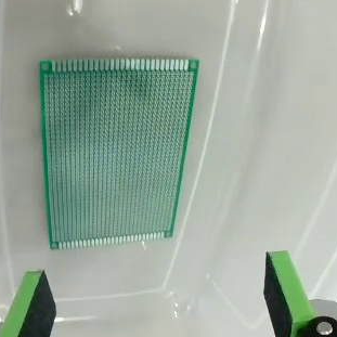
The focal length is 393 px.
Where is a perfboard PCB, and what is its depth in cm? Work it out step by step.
Location: (119, 153)
Opposite edges: (43, 153), (185, 153)
Size in the image = 185 - 43 = 142 px
Real size ~ 8.1 cm
Depth = focal length * real size / size in the image = 393 * 8.1 / 142 = 22.4 cm
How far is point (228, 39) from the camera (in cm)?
19.6
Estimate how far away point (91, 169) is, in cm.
22.0
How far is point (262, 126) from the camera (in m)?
0.223
